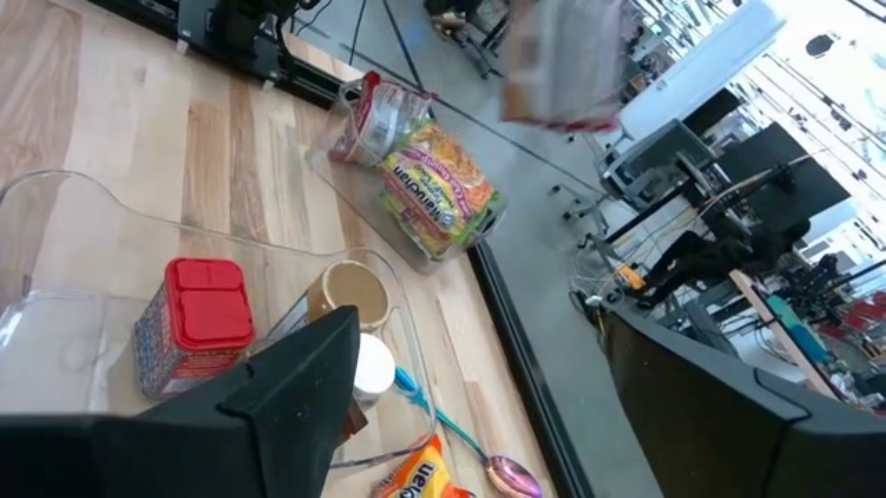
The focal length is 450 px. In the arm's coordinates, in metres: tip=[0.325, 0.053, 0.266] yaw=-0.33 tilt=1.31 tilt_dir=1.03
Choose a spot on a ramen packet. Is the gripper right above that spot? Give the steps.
Ramen packet: at (410, 477)
Going straight down, the gripper lands: below the image
Offset right in the image: about 0.154 m
Offset up in the image: about 0.092 m
Image right, in the arm's axes = (cos(yaw), sin(yaw)) = (cos(-0.33), sin(-0.33)) = (0.946, -0.324)
Image up, in the arm's axes = (-sin(yaw), cos(yaw)) = (0.324, 0.946)
Move = offset right * image right + offset up * image up = 0.154 * (0.946, -0.324) + 0.092 * (0.324, 0.946) = (0.175, 0.037) m
Goal = tip + move = (0.325, 0.053) + (0.175, 0.037) = (0.500, 0.090) m
Distance to move = sqrt(0.175^2 + 0.037^2) = 0.179 m
Lined up (within 0.02 m)? 0.179 >= 0.02, so no
